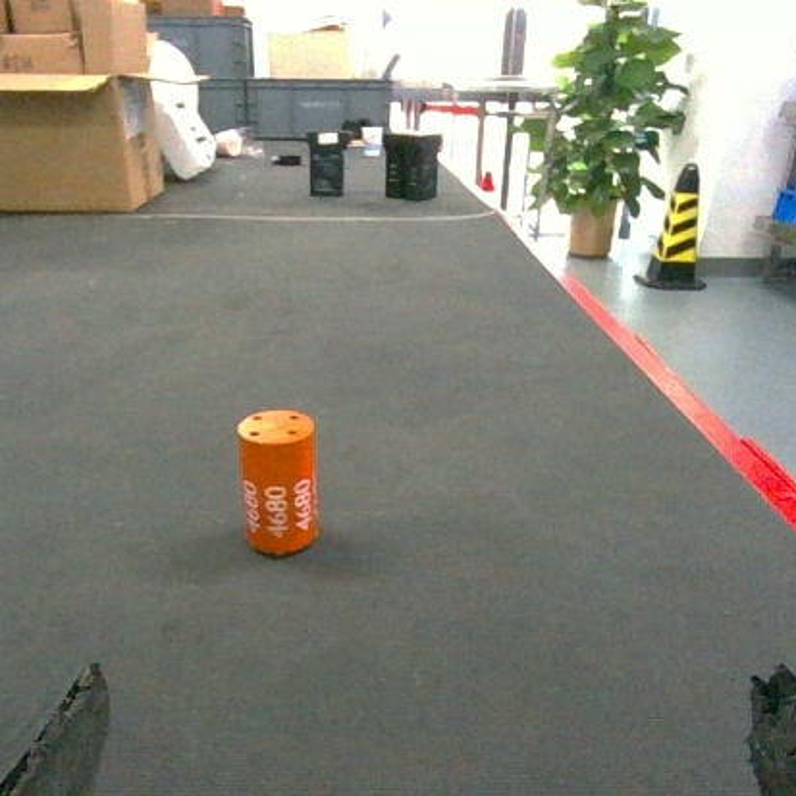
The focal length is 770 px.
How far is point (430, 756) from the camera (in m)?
0.338
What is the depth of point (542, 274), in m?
1.090
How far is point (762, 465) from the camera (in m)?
0.576
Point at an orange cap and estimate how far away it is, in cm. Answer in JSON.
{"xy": [278, 484], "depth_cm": 44.2}
